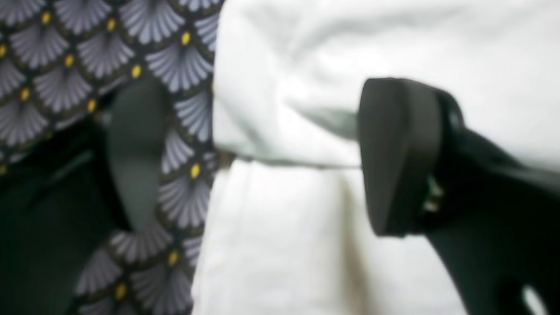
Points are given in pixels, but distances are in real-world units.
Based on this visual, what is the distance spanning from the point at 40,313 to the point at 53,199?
0.80 inches

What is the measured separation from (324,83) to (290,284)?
0.088 meters

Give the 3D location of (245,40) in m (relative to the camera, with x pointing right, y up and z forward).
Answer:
(-0.015, 0.051, 0.159)

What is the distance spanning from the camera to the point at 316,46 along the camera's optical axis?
16.1 centimetres

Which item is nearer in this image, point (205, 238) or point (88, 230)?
point (88, 230)

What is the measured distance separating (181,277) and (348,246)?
0.248 ft

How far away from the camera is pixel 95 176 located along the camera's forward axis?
0.078m

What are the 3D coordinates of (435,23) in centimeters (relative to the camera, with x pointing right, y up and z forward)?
(6.8, 5.9, 16.1)

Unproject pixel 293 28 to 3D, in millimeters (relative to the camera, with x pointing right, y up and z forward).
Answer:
(6, 57, 159)

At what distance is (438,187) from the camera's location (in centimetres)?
8.4

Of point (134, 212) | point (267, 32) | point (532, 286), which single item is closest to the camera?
point (532, 286)

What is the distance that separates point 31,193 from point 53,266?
16 mm

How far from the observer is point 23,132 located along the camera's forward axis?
181mm

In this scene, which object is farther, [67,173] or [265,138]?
[265,138]

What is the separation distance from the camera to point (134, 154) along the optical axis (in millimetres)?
89

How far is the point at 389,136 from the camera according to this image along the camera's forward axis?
0.086 m

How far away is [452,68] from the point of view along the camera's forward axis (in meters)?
0.160

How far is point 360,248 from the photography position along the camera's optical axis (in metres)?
0.163

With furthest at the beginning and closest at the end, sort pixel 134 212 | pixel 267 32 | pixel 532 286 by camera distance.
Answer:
pixel 267 32, pixel 134 212, pixel 532 286

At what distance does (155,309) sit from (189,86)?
102mm

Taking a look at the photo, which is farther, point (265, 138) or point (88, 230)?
point (265, 138)

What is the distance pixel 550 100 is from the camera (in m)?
0.155

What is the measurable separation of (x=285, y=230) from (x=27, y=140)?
13.5 cm
